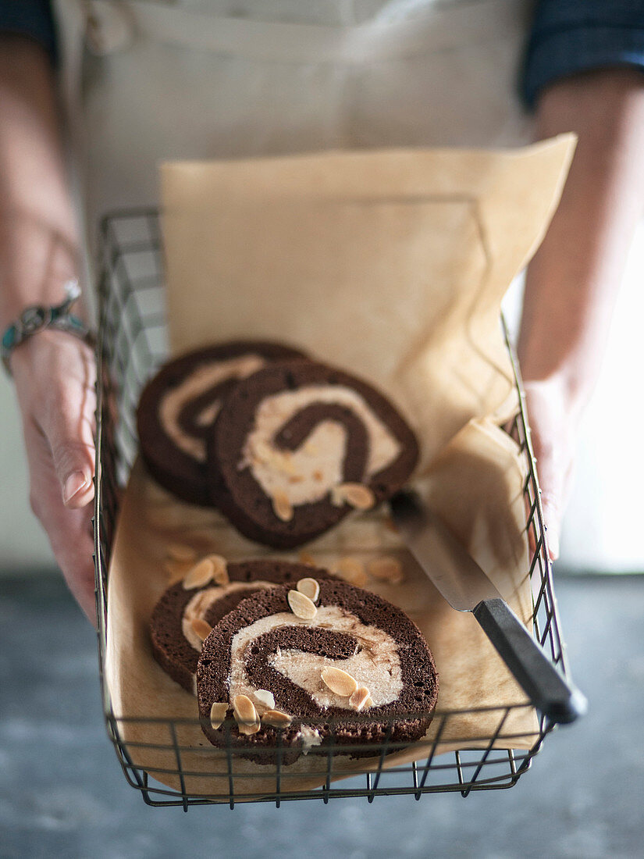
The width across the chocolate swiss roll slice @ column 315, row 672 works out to 9.4 cm.
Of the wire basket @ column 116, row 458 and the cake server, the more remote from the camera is the wire basket.
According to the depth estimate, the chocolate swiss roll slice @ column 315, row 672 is 45.9 cm from the camera.
